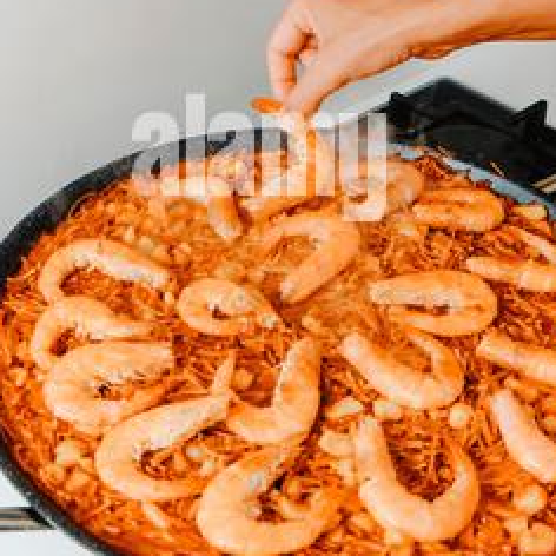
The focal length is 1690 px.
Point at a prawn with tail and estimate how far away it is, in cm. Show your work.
Pixel: (156, 439)
Edges: (109, 486), (232, 371)
Apparent size = √((232 − 109)² + (486 − 371)²) = 168 px
Actual size ≈ 10.3 cm
Depth = focal length × actual size ÷ apparent size = 1690 × 10.3 ÷ 168 = 103.6 cm
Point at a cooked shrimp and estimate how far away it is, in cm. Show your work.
Pixel: (241, 505)
Edges: (199, 505), (335, 514)
Apparent size = √((335 − 199)² + (514 − 505)²) = 136 px
Actual size ≈ 8.1 cm
Depth = focal length × actual size ÷ apparent size = 1690 × 8.1 ÷ 136 = 100.7 cm
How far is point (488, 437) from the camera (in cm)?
106.1
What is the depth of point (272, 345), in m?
1.11
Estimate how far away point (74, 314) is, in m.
1.11
